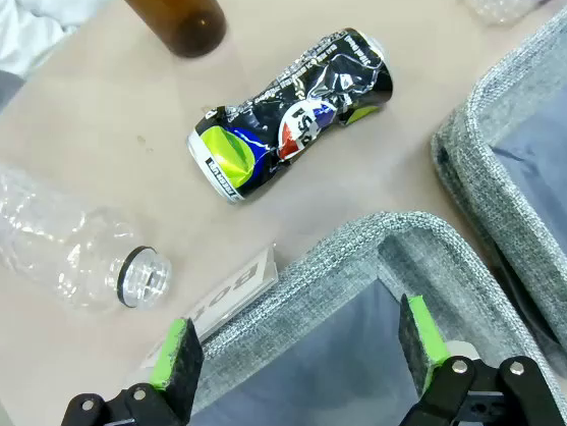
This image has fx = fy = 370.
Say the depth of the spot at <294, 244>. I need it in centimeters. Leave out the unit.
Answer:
25.3
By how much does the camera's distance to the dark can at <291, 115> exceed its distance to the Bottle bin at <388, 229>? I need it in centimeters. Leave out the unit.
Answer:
4.5
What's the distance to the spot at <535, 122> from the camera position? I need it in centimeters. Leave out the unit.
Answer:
22.5
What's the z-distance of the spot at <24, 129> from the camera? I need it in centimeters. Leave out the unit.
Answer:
30.8
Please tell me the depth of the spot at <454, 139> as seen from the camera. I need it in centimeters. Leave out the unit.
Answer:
18.1
